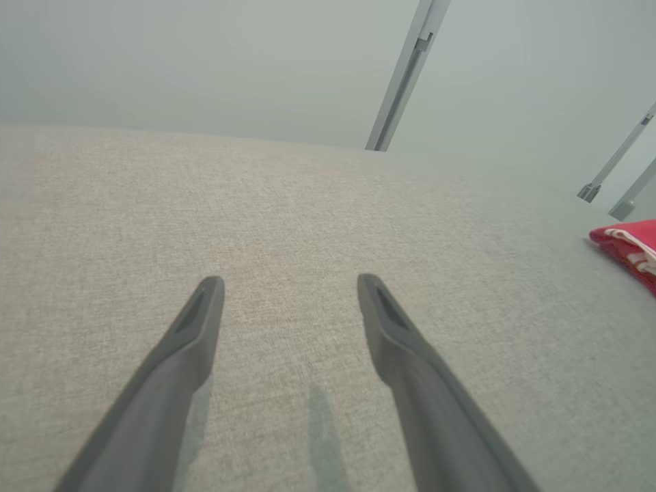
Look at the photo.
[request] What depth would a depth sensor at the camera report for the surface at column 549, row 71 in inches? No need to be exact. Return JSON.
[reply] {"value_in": 33}
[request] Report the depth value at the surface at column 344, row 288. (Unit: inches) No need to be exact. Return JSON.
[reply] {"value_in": 7}
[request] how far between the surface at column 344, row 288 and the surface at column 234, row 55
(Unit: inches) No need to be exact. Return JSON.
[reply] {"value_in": 19}
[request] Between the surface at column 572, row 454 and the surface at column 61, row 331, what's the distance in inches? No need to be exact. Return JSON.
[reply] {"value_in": 9}
